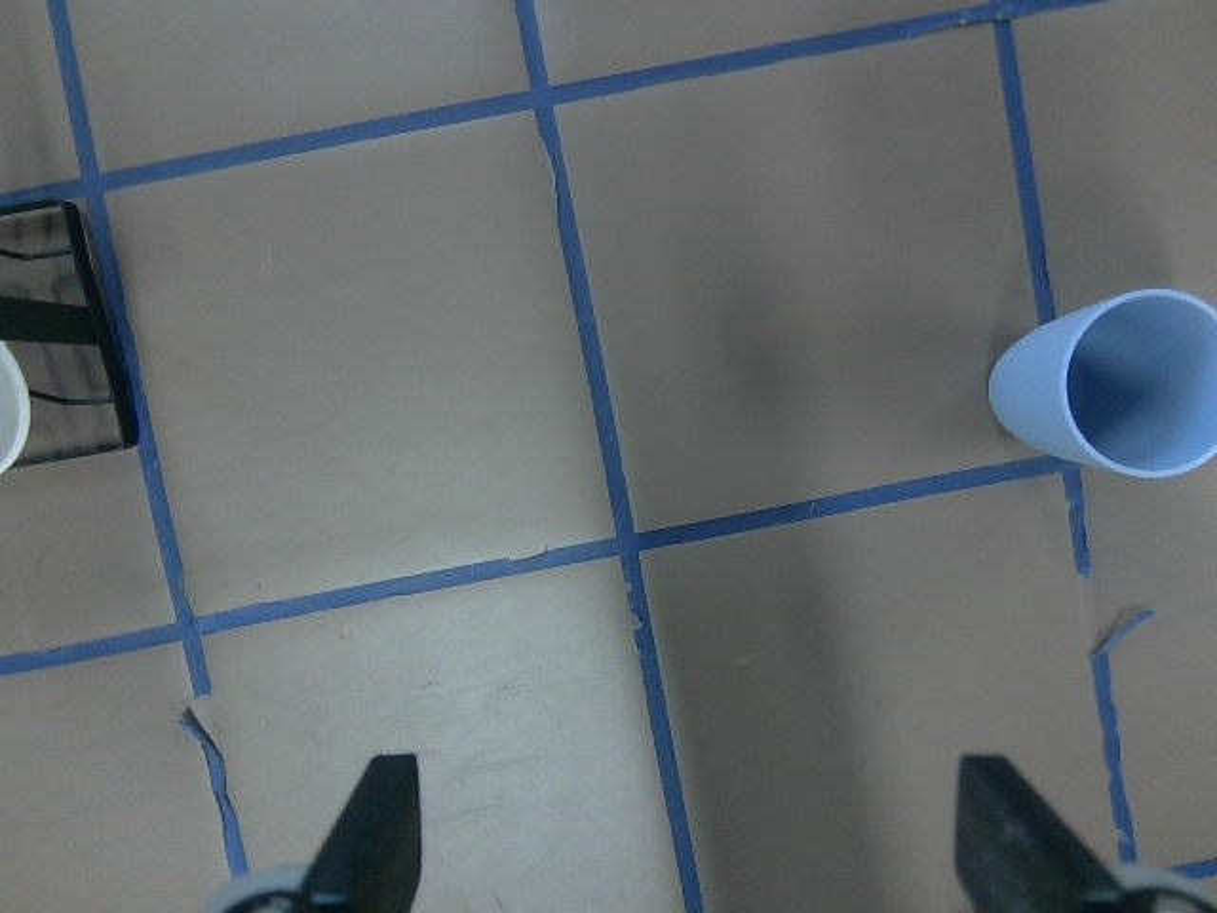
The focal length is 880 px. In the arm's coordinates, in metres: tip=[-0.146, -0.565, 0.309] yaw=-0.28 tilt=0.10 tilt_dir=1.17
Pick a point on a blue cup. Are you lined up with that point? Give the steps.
Blue cup: pixel (1109, 388)
Going straight down, the gripper lands at: (635, 560)
Error right in the picture ≈ 0.249 m
Error up in the picture ≈ 0.086 m
Picture right, in the arm's axes = (cos(yaw), sin(yaw)) = (cos(-0.28), sin(-0.28)) = (0.961, -0.276)
Picture up, in the arm's axes = (-sin(yaw), cos(yaw)) = (0.276, 0.961)
Move = error right × picture right + error up × picture up = 0.249 × (0.961, -0.276) + 0.086 × (0.276, 0.961) = (0.263, 0.014) m
Goal = tip + move = (-0.146, -0.565) + (0.263, 0.014) = (0.117, -0.551) m
Distance to move = √(0.263² + 0.014²) = 0.263 m
Lined up (within 0.02 m)? 0.263 ≥ 0.02, so no
